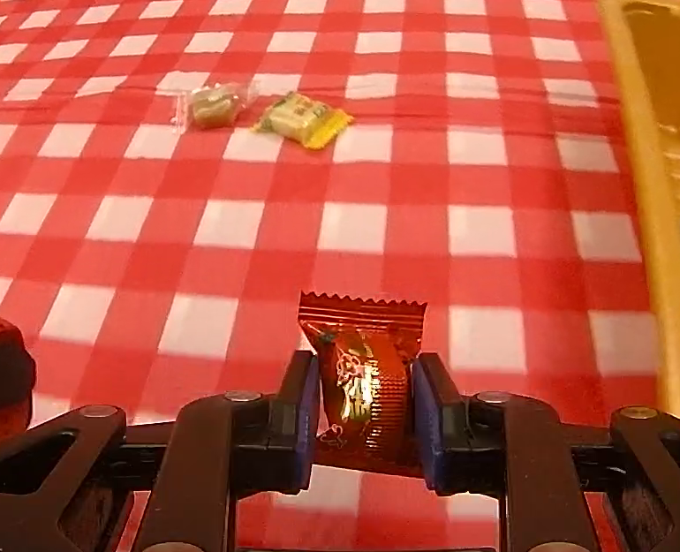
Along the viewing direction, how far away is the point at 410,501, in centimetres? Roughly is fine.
20cm.
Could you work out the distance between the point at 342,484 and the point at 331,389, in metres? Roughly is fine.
0.08m.
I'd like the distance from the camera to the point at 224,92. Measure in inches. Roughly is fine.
13in.
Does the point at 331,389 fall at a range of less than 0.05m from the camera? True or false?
False.
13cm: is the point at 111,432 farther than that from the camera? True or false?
False.
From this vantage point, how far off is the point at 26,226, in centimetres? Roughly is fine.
30cm.
